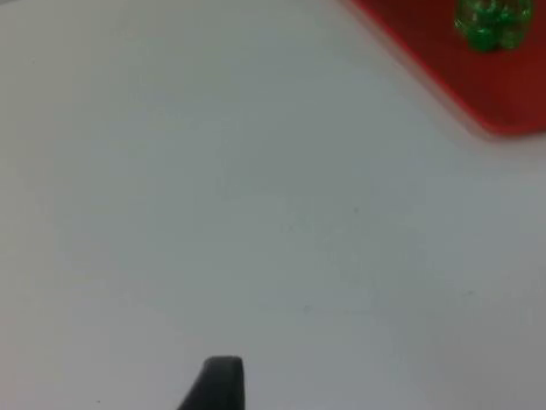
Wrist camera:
The tray near (538, 104) — depth? In m, please.
0.552

I'd like the distance from the camera to the surface at (196, 11). In m, please.
0.674

Distance from camera: which is greater, the surface at (435, 181) or the surface at (169, 4)?
surface at (169, 4)

How much distance lies between the surface at (347, 283) and the tray near (538, 104), point to point? In m, please.
0.219

Camera distance of the surface at (347, 283)? In m, please.
0.463

Find the depth of the surface at (540, 28). In m, please.
0.610

Determine whether the surface at (64, 25) is positioned at a distance of less than 0.28 metres from the camera.
No

